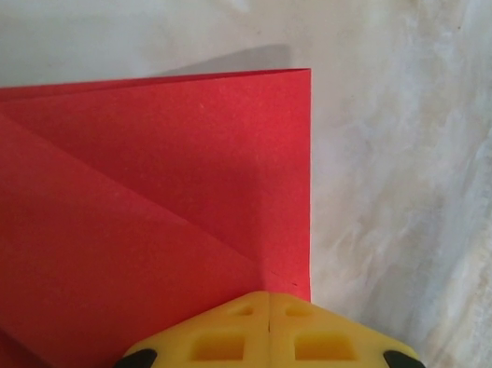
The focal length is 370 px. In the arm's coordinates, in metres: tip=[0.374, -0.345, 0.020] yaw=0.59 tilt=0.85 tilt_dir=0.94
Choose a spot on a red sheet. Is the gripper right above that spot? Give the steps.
Red sheet: pixel (140, 202)
Going straight down, the gripper lands at: (261, 307)
Error right in the image ≈ -0.032 m
Error up in the image ≈ 0.033 m
Image right, in the arm's axes = (cos(yaw), sin(yaw)) = (cos(0.59), sin(0.59)) = (0.831, 0.556)
Image up, in the arm's axes = (-sin(yaw), cos(yaw)) = (-0.556, 0.831)
Move = error right × image right + error up × image up = -0.032 × (0.831, 0.556) + 0.033 × (-0.556, 0.831) = (-0.045, 0.010) m
Target = tip + move = (0.374, -0.345) + (-0.045, 0.010) = (0.329, -0.335) m
Distance to move = √((-0.045)² + 0.010²) = 0.046 m
Lined up (within 0.02 m)? 0.046 ≥ 0.02, so no
